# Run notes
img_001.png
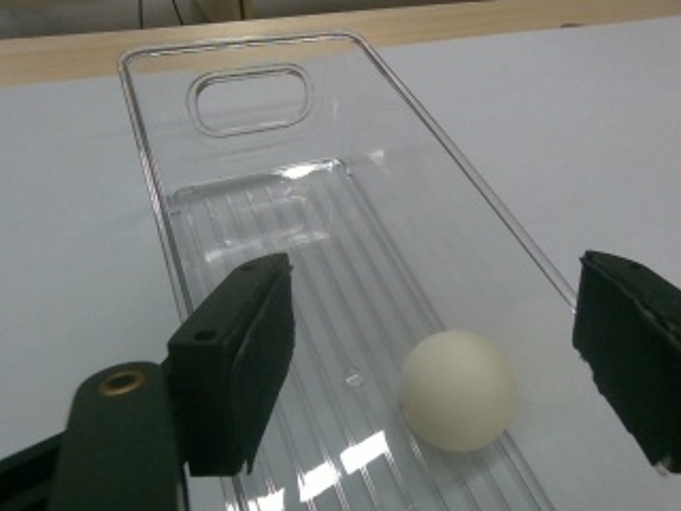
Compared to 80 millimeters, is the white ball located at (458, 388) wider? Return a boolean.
False
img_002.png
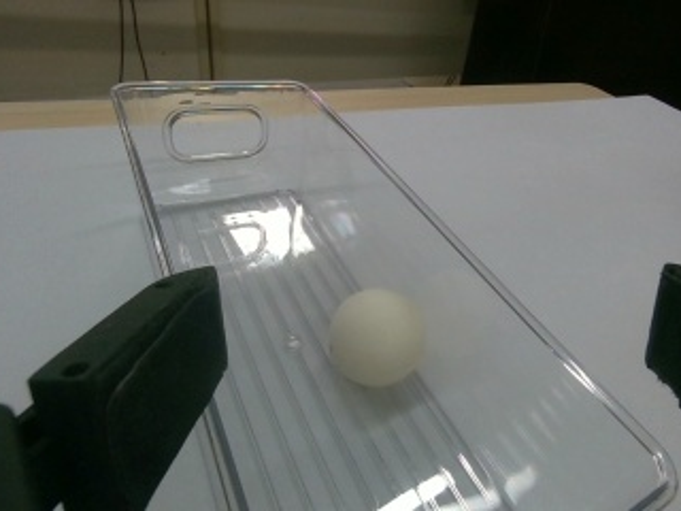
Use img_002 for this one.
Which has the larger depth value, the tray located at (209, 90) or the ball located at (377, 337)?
I think the tray.
